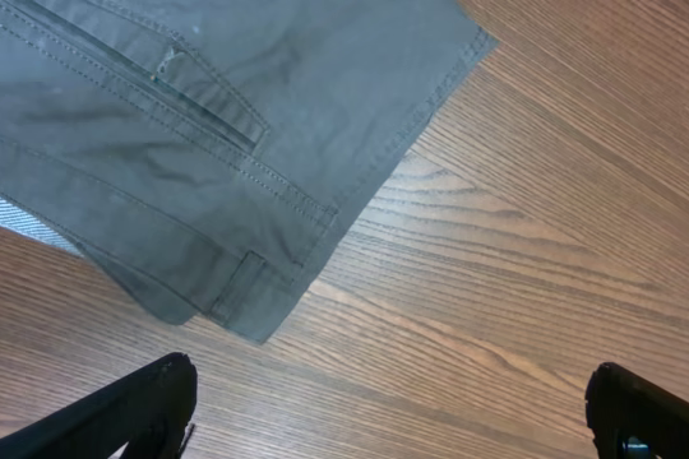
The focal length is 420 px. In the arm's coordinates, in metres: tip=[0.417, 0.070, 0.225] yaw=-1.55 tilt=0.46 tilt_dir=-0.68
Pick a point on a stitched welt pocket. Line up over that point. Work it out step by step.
Stitched welt pocket: at (128, 45)
Spot straight below the gripper: (308, 255)
Offset right in the picture: about -0.092 m
Offset up in the picture: about 0.116 m
Picture right, in the arm's axes = (cos(yaw), sin(yaw)) = (cos(-1.55), sin(-1.55)) = (0.021, -1.000)
Picture up, in the arm's axes = (-sin(yaw), cos(yaw)) = (1.000, 0.021)
Move = offset right * picture right + offset up * picture up = -0.092 * (0.021, -1.000) + 0.116 * (1.000, 0.021) = (0.114, 0.094) m
Target = tip + move = (0.417, 0.070) + (0.114, 0.094) = (0.531, 0.164) m
Distance to move = sqrt(0.114^2 + 0.094^2) = 0.148 m
Already lined up (within 0.02 m)? 0.148 >= 0.02, so no
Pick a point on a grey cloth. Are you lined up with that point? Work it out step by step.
Grey cloth: at (204, 126)
Spot straight below the gripper: (308, 255)
Offset right in the picture: about -0.056 m
Offset up in the picture: about 0.076 m
Picture right, in the arm's axes = (cos(yaw), sin(yaw)) = (cos(-1.55), sin(-1.55)) = (0.021, -1.000)
Picture up, in the arm's axes = (-sin(yaw), cos(yaw)) = (1.000, 0.021)
Move = offset right * picture right + offset up * picture up = -0.056 * (0.021, -1.000) + 0.076 * (1.000, 0.021) = (0.075, 0.058) m
Target = tip + move = (0.417, 0.070) + (0.075, 0.058) = (0.492, 0.128) m
Distance to move = sqrt(0.075^2 + 0.058^2) = 0.095 m
Lined up (within 0.02 m)? 0.095 >= 0.02, so no
